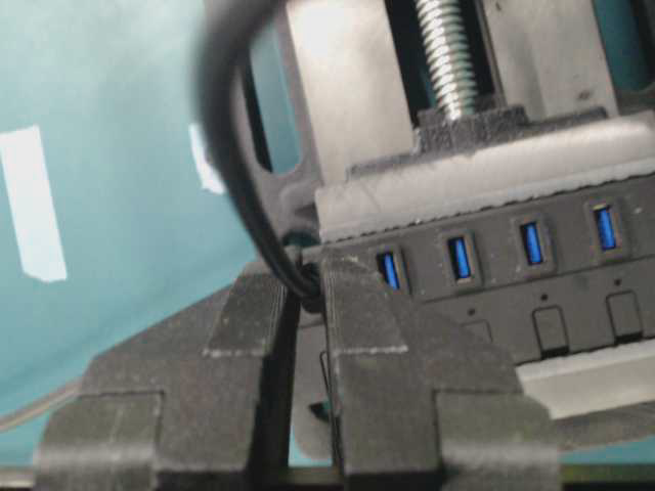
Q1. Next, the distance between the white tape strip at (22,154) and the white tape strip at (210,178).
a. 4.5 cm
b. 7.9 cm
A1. b

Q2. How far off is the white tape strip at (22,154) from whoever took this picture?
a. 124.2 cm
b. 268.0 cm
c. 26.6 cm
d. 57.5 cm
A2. c

